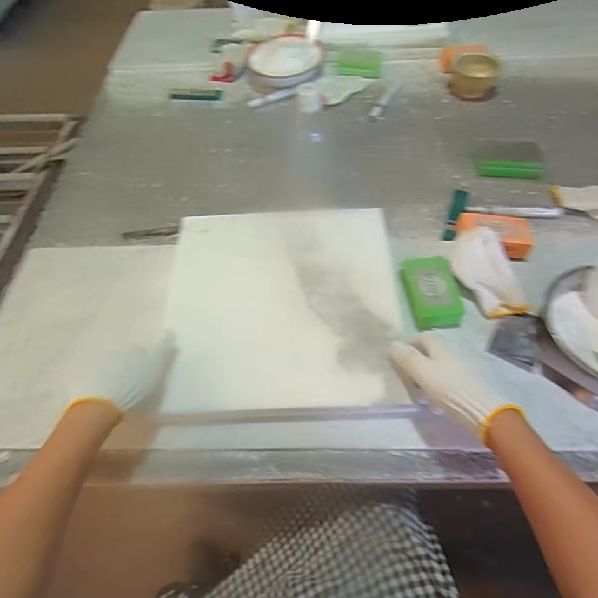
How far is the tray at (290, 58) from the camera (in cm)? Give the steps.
Edge pixels: (247, 68), (323, 49)
Physical span ≈ 16.9 cm
Apparent span = √((323 - 247)² + (68 - 49)²) = 78 px
Focal length ≈ 390 px
Depth = focal length × physical span / apparent span = 390 × 16.9 / 78 = 84.5 cm
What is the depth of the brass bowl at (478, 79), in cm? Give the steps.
Edge pixels: (449, 76), (499, 76)
Physical span ≈ 10.2 cm
Apparent span = 499 - 449 = 50 px
Depth = focal length × physical span / apparent span = 390 × 10.2 / 50 = 79.6 cm
